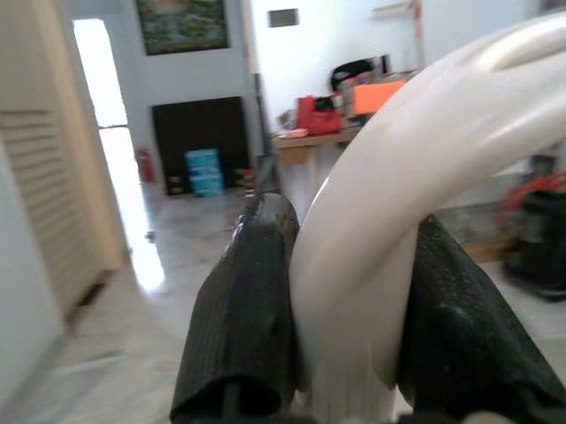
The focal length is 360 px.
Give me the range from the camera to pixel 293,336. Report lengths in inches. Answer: Approximately 2.4 in.
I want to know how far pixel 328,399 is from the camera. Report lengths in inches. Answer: Approximately 2.6 in.
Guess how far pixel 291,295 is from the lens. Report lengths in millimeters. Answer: Approximately 61 mm.
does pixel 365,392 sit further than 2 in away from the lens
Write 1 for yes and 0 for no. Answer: 1
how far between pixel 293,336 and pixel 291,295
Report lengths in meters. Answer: Approximately 0.007 m.
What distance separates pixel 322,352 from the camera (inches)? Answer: Approximately 2.4 in.
